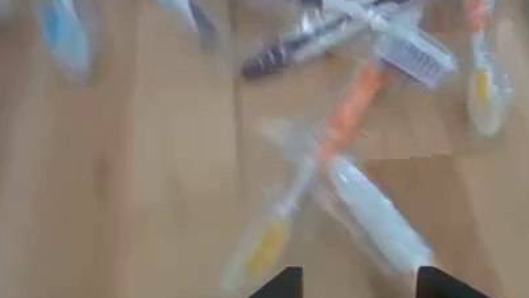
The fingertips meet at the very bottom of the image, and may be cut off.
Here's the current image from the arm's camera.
Along the approach axis only, how far from the fingertips to the orange-and-white toothbrush at 353,106? Tell me briefly.
=> Approx. 10.1 cm.
Teleop check: in the wrist view, should I jog up or down to line up with the orange-and-white toothbrush at 353,106, and how far? Answer in a sentence.
=> Moving 3.3 cm up aligns it.
